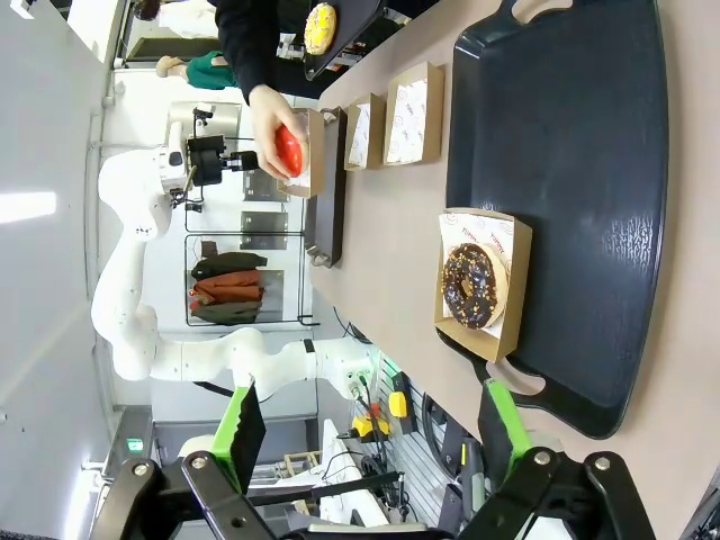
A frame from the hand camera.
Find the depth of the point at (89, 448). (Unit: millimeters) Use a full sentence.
From where the picture was taken, the point at (89, 448) is about 2965 millimeters away.
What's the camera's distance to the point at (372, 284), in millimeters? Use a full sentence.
The point at (372, 284) is at a depth of 775 millimeters.
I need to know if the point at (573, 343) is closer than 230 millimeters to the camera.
no
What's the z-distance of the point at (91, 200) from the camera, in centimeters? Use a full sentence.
The distance from the camera to the point at (91, 200) is 316.5 centimeters.
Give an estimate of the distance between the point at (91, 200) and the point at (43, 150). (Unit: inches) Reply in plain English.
Straight-line distance, the point at (91, 200) to the point at (43, 150): 42.0 inches.
